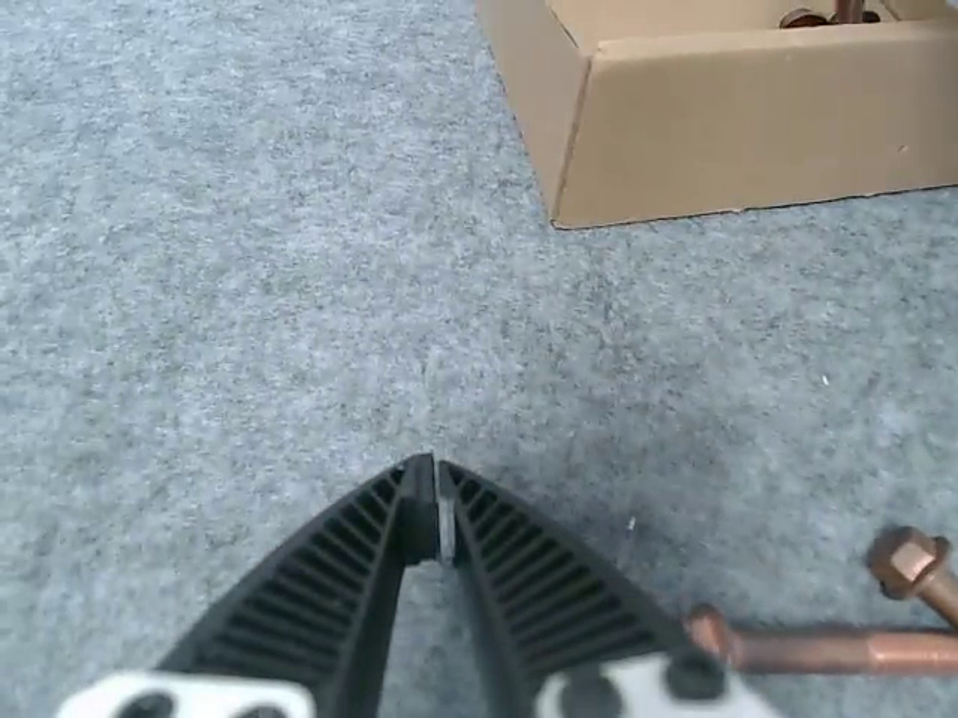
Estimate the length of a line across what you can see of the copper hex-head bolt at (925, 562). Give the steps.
True size: about 1.6 cm
Edges: (909, 598), (937, 538)
Size in pixels = sqrt((937 - 909)^2 + (598 - 538)^2) = 66 px
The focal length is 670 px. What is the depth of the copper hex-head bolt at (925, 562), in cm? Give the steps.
Distance = focal length * true size / size in pixels = 670 * 1.6 / 66 = 16.2 cm
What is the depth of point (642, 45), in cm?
18.2
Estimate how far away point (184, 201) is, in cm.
22.6
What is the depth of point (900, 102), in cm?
20.7
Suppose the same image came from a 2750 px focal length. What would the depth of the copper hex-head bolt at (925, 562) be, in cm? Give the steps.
Distance = focal length * true size / size in pixels = 2750 * 1.6 / 66 = 66.7 cm
